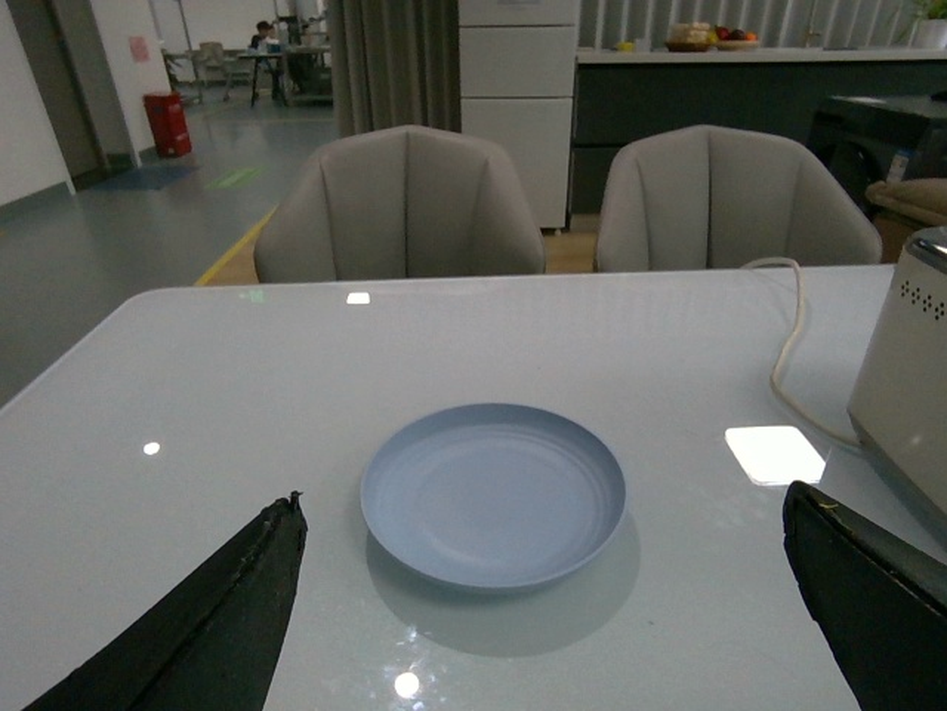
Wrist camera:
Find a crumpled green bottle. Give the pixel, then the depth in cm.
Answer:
I don't see a crumpled green bottle.
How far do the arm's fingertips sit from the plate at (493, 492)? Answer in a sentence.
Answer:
The distance separating the plate at (493, 492) from the fingertips is 37.7 cm.
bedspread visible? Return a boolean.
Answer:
false
